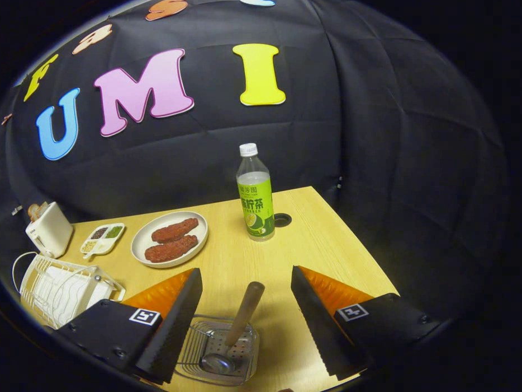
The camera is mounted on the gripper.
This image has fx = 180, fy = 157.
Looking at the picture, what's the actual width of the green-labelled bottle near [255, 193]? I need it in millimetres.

About 58 mm across.

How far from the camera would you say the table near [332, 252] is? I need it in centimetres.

The depth is 29.7 cm.

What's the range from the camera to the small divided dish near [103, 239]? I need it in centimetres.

Around 41.1 cm.

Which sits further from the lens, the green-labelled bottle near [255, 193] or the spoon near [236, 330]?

The green-labelled bottle is deeper.

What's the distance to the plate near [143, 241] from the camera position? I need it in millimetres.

That's 401 mm.

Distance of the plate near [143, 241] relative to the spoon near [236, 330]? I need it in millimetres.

Roughly 376 mm.

